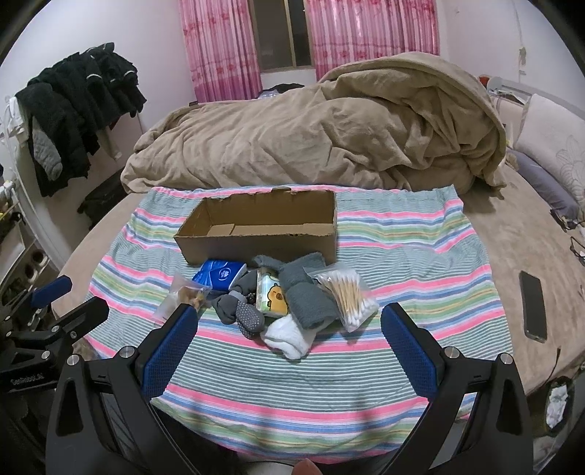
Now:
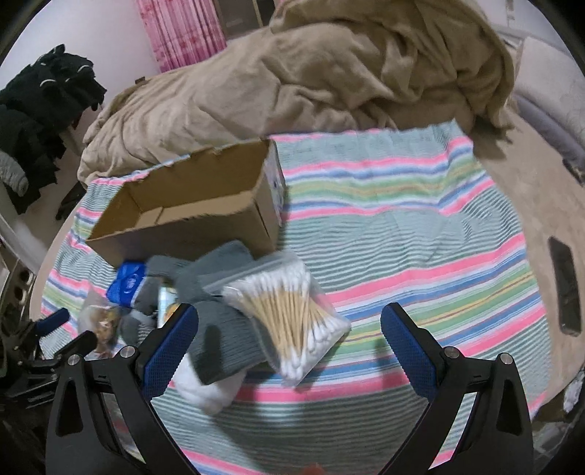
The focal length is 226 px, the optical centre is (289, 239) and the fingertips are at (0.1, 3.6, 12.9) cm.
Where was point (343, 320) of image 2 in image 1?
[376, 302]
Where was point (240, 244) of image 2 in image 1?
[320, 254]
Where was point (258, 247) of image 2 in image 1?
[327, 258]
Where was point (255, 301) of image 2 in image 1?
[335, 284]
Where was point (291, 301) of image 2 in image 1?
[351, 287]
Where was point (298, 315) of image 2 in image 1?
[356, 294]
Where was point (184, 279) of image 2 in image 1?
[288, 270]
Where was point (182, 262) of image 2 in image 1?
[277, 261]
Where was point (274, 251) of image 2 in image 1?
[334, 263]
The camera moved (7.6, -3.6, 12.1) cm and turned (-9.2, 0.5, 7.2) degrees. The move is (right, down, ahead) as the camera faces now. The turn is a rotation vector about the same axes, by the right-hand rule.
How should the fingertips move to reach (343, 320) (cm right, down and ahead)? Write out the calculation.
Same point in image 1: (376, 302)
Lens distortion: small
Corrected for the turn = (376, 302) rotated by (9.2, -0.5, -7.2) degrees = (376, 253)
Parallax in y = 253 − 320 = -67 px
Pixels from centre = 253 − 239 = 14 px
Depth = (focal length × move down − pixels from centre × move ahead) ÷ parallax = (226 × (-3.6) − 14 × 12.1) ÷ (-67) = (-813.6 − 169.4) ÷ (-67) = -983 ÷ (-67) = 14.7 cm
Right of the camera ≈ 3.8 cm
Down from the camera ≈ 5.6 cm
From the fingertips = (right, down, depth) − fingertips = (3.8, 5.6, 14.7) − (0.1, 3.6, 12.9) = (3.7, 2.0, 1.8) cm
Between the fingers? no
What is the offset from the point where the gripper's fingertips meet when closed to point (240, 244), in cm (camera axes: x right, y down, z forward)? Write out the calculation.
Same point in image 1: (320, 254)
Lens distortion: small
Corrected for the turn = (320, 254) rotated by (9.2, -0.5, -7.2) degrees = (317, 214)
Parallax in x = 317 − 240 = 77 px
Pixels from centre = 317 − 289 = 28 px
Depth = (focal length × move right − pixels from centre × move ahead) ÷ parallax = (226 × 7.6 − 28 × 12.1) ÷ 77 = (1717.6 − 338.8) ÷ 77 = 1378.8 ÷ 77 = 17.9 cm
Right of the camera = (x − centre x) × depth ÷ focal length = (240 − 289) × 17.9 ÷ 226 = -3.9 cm
Down from the camera = (y − centre y) × depth ÷ focal length = (244 − 239) × 17.9 ÷ 226 = 0.4 cm
From the fingertips = (right, down, depth) − fingertips = (-3.9, 0.4, 17.9) − (0.1, 3.6, 12.9) = (-4.0, -3.2, 5.0) cm
Between the fingers? no
